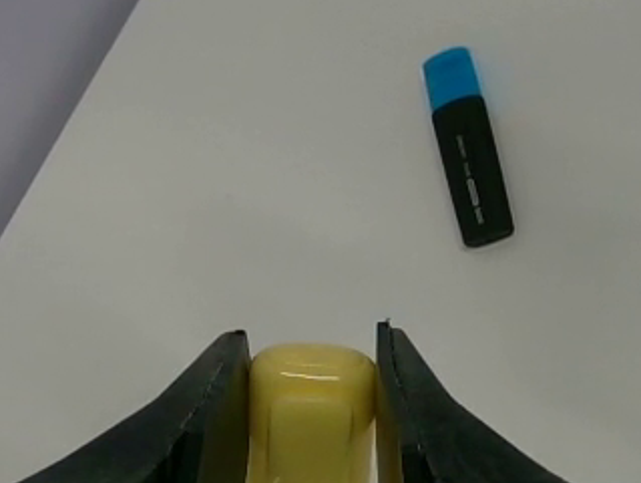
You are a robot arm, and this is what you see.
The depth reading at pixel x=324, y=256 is 40.5 centimeters.
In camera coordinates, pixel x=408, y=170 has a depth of 39.8 centimeters.
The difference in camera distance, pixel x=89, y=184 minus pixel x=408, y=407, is 42.5 centimeters.
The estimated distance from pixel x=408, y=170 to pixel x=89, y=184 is 23.6 centimeters.
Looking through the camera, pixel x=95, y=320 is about 47.5 centimeters away.
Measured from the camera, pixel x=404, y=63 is 42.6 centimeters away.
